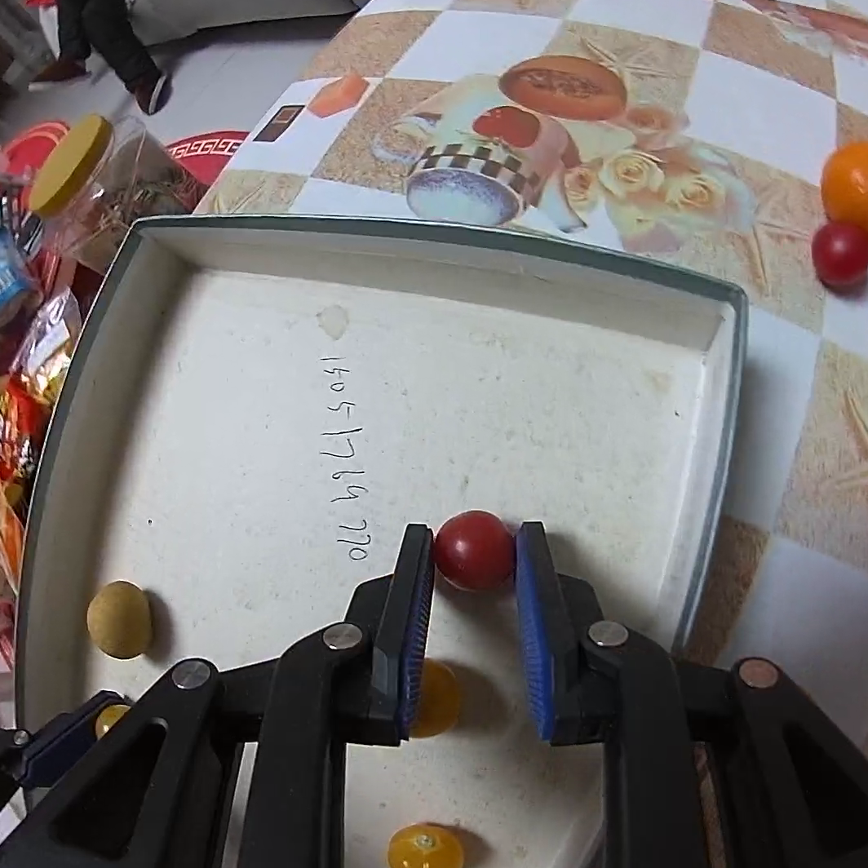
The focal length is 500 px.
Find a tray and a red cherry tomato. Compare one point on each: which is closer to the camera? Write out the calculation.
Tray: at (512, 374), depth ≈ 14.0 cm
Red cherry tomato: at (471, 547), depth ≈ 11.2 cm
Comparison: 11.2 < 14.0
Closer: red cherry tomato
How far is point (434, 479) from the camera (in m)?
0.137
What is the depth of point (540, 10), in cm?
18.6
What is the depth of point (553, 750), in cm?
11.2
